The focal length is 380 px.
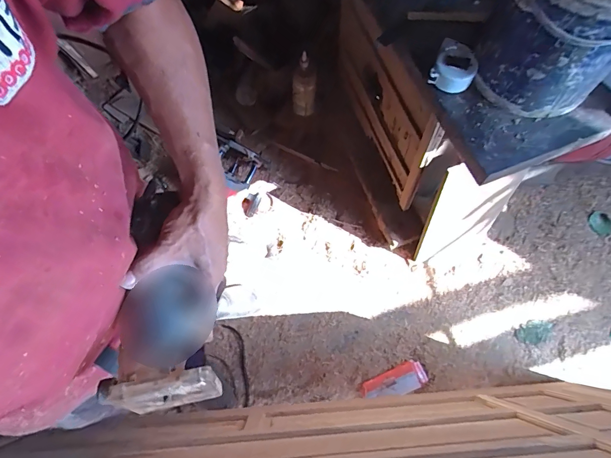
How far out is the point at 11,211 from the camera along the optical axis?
0.790 ft

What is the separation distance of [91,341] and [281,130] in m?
1.27

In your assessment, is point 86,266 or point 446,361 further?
point 446,361

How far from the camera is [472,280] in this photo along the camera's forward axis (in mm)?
1326

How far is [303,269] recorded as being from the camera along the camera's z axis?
137.8 cm

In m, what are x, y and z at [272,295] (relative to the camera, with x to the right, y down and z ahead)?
(-0.114, 0.235, 1.339)

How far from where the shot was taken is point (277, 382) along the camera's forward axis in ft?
4.05

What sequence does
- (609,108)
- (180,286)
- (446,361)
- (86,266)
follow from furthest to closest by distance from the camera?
(446,361)
(609,108)
(180,286)
(86,266)

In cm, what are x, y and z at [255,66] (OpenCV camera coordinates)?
(-18.9, -61.5, 144.4)

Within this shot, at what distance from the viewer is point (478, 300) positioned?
4.325ft

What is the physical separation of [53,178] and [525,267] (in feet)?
4.71

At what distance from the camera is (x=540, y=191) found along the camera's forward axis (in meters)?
1.40

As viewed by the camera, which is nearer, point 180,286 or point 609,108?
point 180,286

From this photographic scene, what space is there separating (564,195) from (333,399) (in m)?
1.10

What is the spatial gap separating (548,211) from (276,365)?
43.81 inches

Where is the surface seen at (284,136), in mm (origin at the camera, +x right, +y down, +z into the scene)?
(-83, -366, 1504)

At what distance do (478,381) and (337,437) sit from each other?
63.1 cm

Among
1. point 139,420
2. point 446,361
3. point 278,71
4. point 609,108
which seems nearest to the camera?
point 609,108

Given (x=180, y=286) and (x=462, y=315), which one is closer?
(x=180, y=286)

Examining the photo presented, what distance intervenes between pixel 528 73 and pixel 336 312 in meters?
0.98

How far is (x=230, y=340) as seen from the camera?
1.28m

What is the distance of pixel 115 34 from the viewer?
35.9cm

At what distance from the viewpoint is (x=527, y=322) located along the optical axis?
1.29 metres
